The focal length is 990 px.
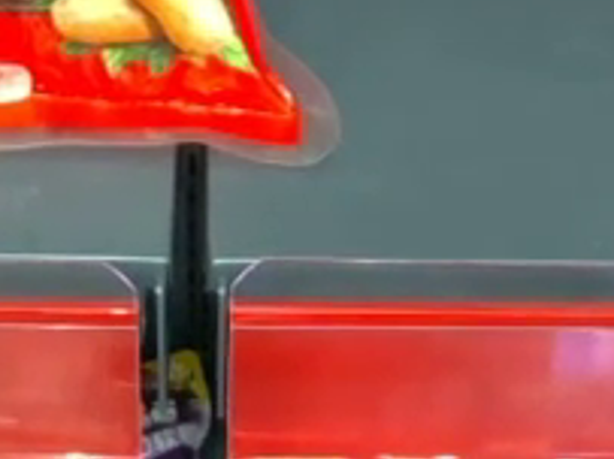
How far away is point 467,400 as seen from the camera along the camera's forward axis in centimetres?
19.6

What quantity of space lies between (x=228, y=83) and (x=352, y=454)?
0.269 ft

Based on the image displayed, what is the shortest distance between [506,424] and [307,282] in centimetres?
4.9

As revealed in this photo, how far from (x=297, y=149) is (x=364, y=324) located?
47 millimetres

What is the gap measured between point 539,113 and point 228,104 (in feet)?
0.233

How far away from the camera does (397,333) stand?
19.0cm

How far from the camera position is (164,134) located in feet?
0.699

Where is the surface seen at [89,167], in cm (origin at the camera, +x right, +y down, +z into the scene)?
(-4.6, -1.3, 20.7)

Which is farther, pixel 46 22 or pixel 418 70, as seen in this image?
pixel 418 70

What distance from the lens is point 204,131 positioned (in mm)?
214

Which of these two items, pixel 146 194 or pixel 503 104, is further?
pixel 503 104

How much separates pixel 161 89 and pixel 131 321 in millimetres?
55

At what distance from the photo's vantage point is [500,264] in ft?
0.642

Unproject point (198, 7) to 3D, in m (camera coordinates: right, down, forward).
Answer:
(-0.023, -0.045, 0.210)

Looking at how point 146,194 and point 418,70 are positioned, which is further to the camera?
point 418,70

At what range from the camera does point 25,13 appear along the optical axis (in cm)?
20.4

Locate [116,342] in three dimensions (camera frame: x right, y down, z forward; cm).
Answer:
(-3.7, 2.2, 18.7)

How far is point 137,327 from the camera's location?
7.33 inches

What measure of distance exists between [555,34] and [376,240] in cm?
8.8

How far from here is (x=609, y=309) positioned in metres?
0.196

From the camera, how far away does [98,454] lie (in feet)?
0.641
